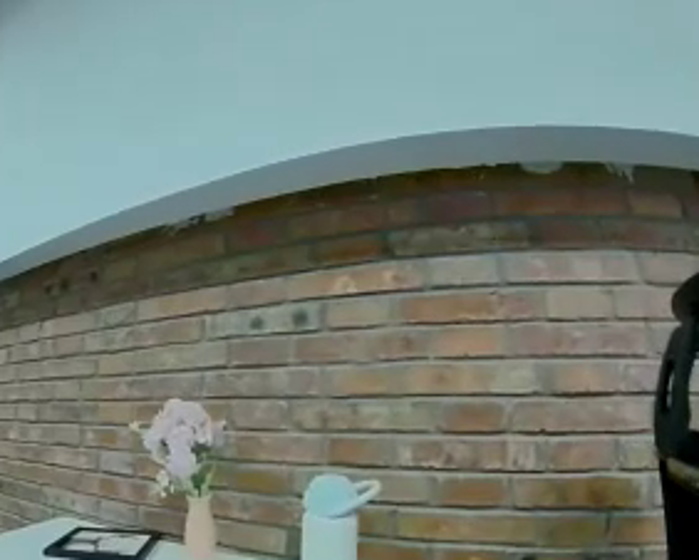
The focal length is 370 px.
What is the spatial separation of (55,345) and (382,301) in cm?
81.2

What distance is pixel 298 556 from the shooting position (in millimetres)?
527

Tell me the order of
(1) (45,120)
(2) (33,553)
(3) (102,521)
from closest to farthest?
(2) (33,553)
(3) (102,521)
(1) (45,120)

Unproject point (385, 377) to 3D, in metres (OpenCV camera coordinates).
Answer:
(0.062, 0.155, 0.609)

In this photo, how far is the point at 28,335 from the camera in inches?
31.29

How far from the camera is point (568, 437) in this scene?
1.761 ft

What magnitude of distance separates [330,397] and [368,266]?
23.3 cm

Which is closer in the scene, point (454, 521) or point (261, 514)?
point (454, 521)

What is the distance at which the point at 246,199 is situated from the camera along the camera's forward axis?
27.24 inches

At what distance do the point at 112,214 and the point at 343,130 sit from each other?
0.45 metres

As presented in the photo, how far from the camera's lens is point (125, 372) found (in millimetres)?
698

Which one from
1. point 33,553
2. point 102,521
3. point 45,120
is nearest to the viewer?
point 33,553

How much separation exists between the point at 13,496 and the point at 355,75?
1.31 m

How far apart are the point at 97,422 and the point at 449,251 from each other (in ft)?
2.65

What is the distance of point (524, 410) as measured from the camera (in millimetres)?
560

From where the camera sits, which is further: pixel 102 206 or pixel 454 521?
pixel 102 206

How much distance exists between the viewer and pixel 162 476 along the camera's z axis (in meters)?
0.41

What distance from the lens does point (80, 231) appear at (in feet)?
2.23

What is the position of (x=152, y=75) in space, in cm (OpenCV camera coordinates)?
(-38.6, -46.7, 73.3)

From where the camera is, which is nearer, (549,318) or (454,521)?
(454,521)

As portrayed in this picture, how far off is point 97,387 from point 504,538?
870mm

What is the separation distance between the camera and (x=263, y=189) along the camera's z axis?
0.67 metres

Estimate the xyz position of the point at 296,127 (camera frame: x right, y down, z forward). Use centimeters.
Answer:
(-7.6, -24.6, 61.3)
